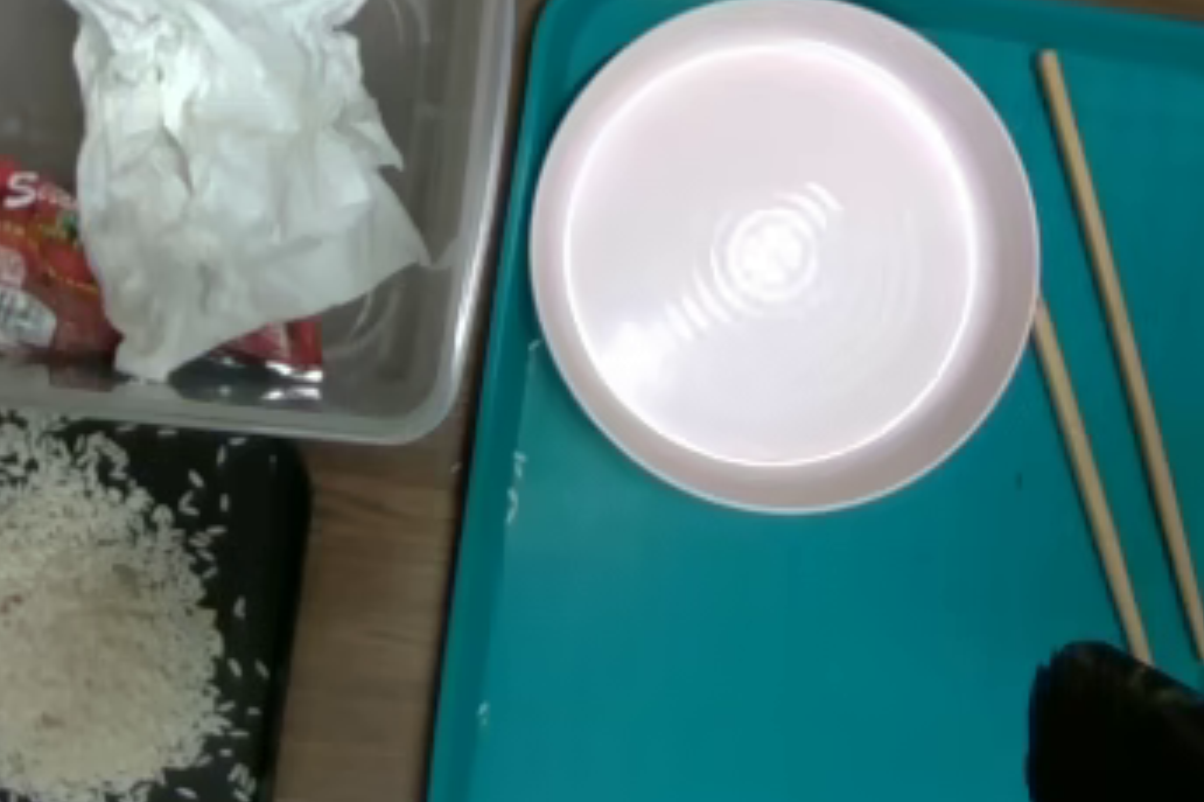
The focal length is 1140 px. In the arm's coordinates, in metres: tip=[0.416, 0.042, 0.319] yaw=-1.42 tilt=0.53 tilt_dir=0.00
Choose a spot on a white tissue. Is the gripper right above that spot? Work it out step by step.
White tissue: pixel (246, 225)
Spot straight below the gripper: (412, 436)
Error right in the picture ≈ -0.056 m
Error up in the picture ≈ 0.071 m
Picture right, in the arm's axes = (cos(yaw), sin(yaw)) = (cos(-1.42), sin(-1.42)) = (0.150, -0.989)
Picture up, in the arm's axes = (-sin(yaw), cos(yaw)) = (0.989, 0.150)
Move = error right × picture right + error up × picture up = -0.056 × (0.150, -0.989) + 0.071 × (0.989, 0.150) = (0.062, 0.066) m
Target = tip + move = (0.416, 0.042) + (0.062, 0.066) = (0.478, 0.108) m
Distance to move = √(0.062² + 0.066²) = 0.091 m
Lined up (within 0.02 m)? 0.091 ≥ 0.02, so no
